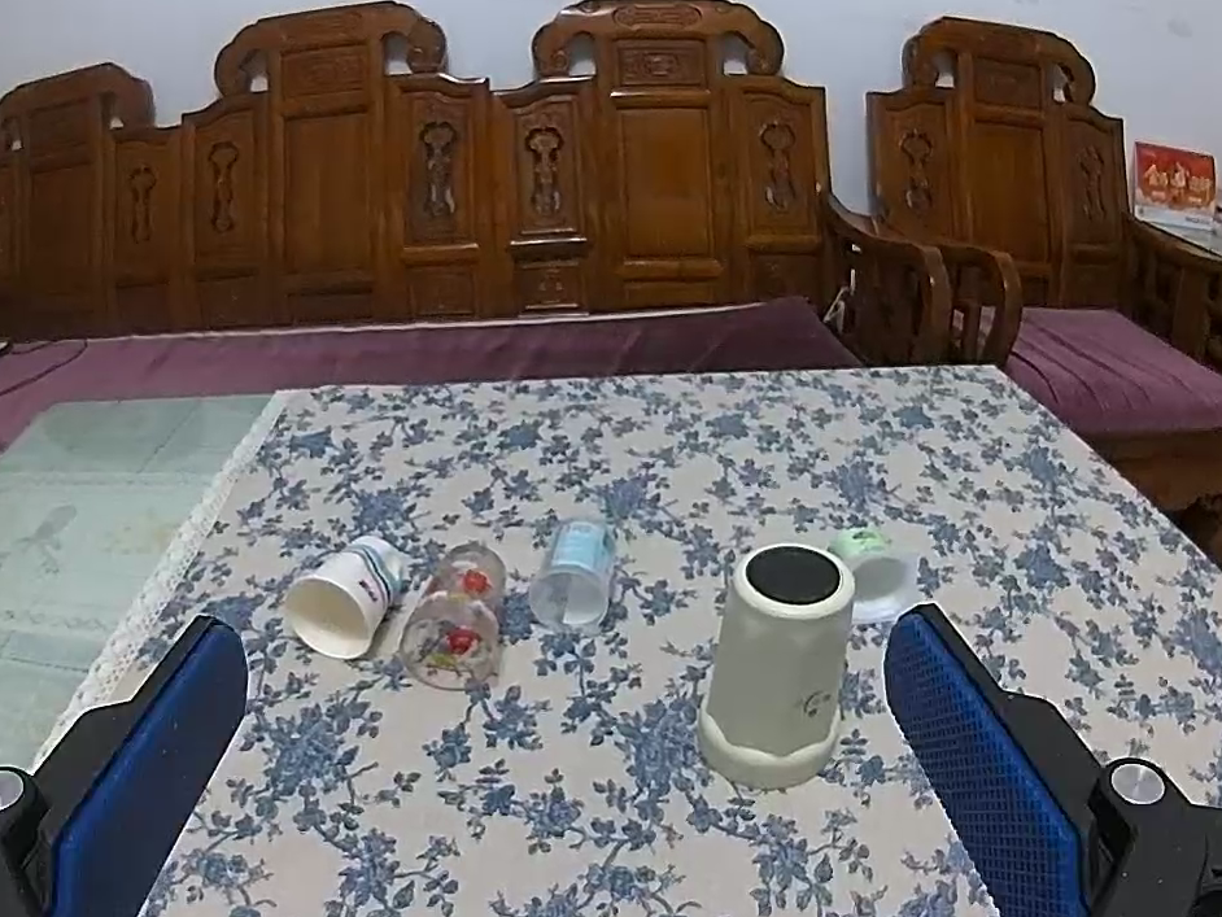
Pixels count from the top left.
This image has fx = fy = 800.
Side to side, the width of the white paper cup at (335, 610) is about 0.064 m.
